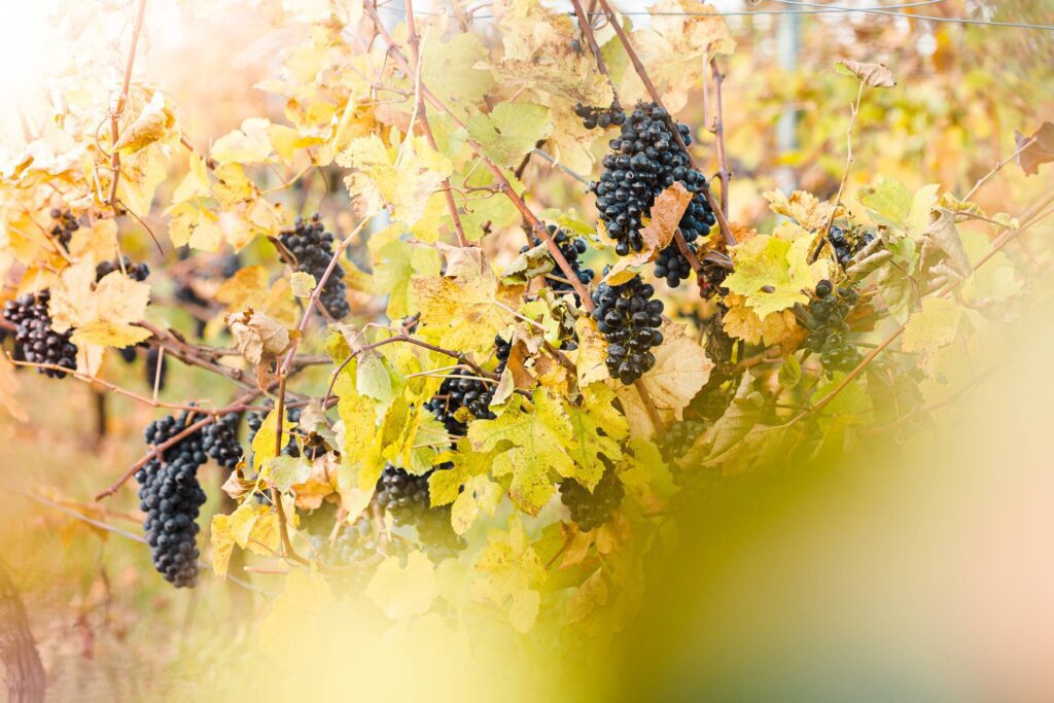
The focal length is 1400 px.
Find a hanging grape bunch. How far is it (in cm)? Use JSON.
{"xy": [646, 180], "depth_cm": 108.9}
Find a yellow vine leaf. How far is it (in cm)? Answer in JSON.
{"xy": [528, 447], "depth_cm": 109.1}
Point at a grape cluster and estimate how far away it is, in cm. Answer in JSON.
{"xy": [173, 498], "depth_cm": 148.4}
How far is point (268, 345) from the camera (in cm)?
114.9
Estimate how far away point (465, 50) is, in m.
1.251
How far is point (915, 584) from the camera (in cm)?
81.4
